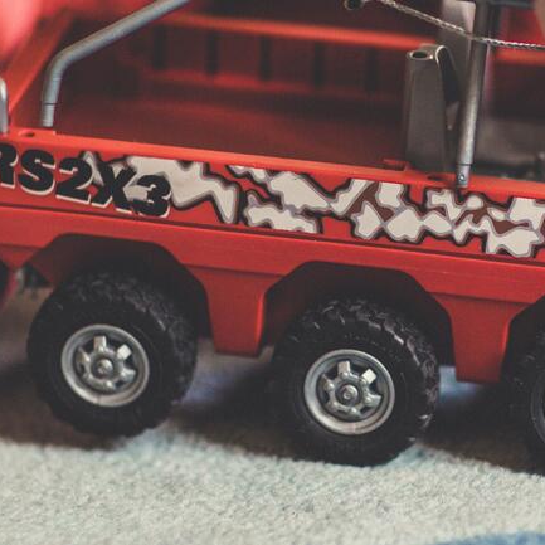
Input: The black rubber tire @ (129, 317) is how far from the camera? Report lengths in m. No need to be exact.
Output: From where the picture was taken, the black rubber tire @ (129, 317) is about 0.55 meters away.
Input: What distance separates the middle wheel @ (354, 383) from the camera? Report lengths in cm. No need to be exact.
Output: Relative to the camera, the middle wheel @ (354, 383) sits at a depth of 55 centimeters.
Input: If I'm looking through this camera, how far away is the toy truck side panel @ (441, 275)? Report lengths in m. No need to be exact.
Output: Looking through the camera, the toy truck side panel @ (441, 275) is about 0.54 meters away.
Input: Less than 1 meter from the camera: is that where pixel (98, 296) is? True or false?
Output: True
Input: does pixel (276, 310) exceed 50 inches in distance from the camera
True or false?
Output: False
